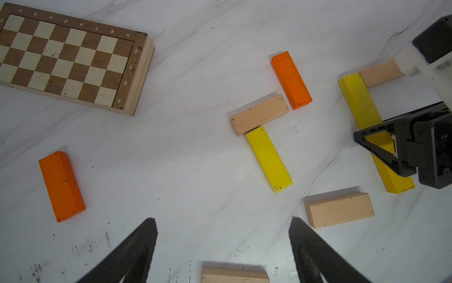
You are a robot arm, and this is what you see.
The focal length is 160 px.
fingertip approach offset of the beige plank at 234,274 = 0.049 meters
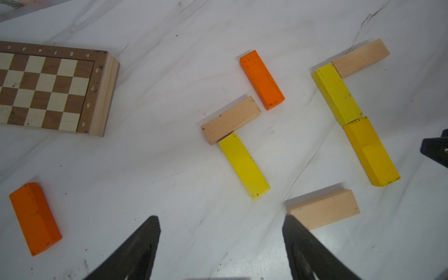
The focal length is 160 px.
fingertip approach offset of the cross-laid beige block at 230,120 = 0.154 meters
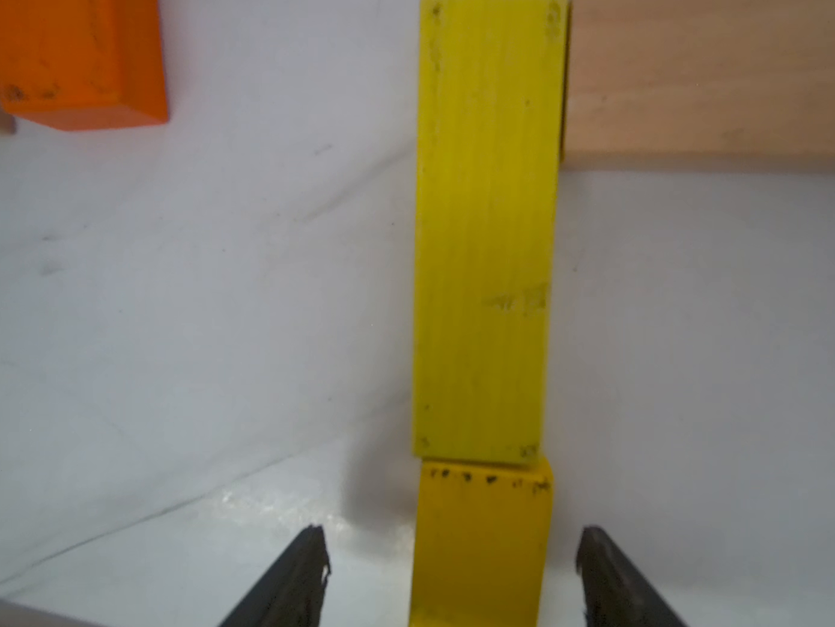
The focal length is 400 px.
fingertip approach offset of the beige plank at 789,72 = 0.025 meters
